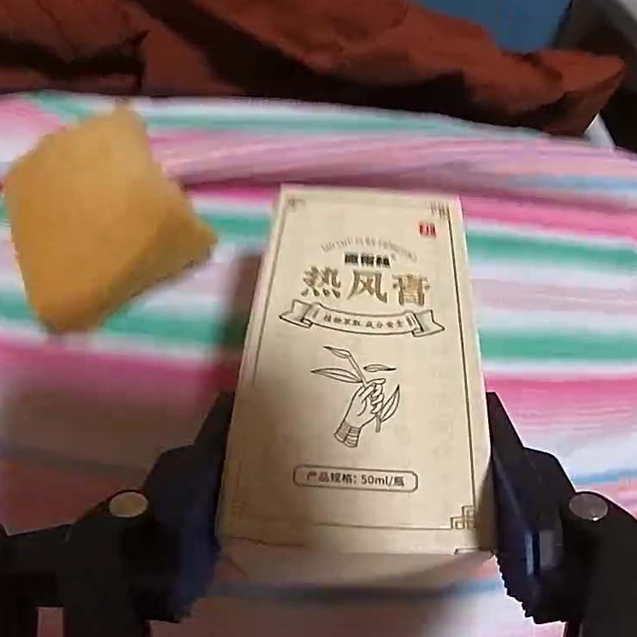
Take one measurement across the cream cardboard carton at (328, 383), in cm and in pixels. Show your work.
Real size ≈ 5.2 cm
Edges: (238, 383), (482, 383)
Size in pixels = 482 - 238 = 244 px
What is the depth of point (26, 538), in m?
0.068
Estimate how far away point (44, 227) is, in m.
0.145
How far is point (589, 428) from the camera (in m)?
0.163
